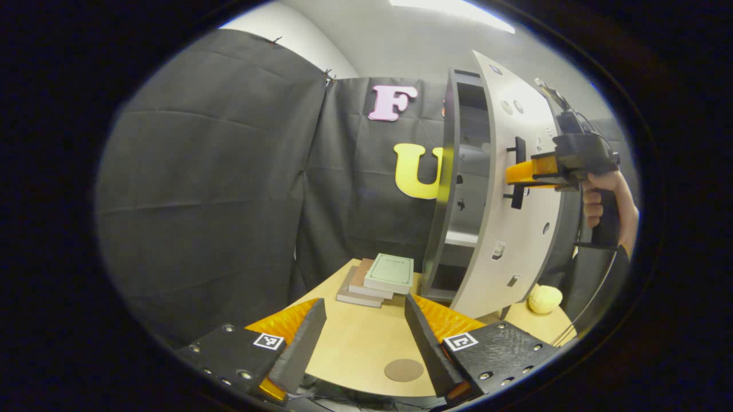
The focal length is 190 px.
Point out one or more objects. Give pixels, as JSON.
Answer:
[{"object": "pale wooden tabletop", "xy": [354, 349]}]

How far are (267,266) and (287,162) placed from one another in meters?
0.669

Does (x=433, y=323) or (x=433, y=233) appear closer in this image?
(x=433, y=323)

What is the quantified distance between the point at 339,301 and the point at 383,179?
2.394ft

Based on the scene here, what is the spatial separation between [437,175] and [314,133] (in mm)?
825

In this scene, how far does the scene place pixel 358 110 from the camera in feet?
3.429

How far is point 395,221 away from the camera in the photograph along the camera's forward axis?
987mm

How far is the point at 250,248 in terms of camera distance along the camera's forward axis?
0.783 meters

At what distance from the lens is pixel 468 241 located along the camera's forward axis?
18.16 inches

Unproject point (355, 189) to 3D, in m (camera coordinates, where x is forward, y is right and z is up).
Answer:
(1.040, -0.050, 0.128)

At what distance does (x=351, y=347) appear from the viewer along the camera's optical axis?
15.01 inches

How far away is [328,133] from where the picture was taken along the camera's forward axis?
1.052 metres

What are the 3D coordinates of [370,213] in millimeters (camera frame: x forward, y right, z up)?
(1020, 34, -28)

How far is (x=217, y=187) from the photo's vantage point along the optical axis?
1.994 feet

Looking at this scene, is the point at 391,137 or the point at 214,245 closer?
the point at 214,245

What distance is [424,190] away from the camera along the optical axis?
0.931 metres

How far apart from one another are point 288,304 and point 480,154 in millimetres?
1494

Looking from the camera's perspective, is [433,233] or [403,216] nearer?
[433,233]
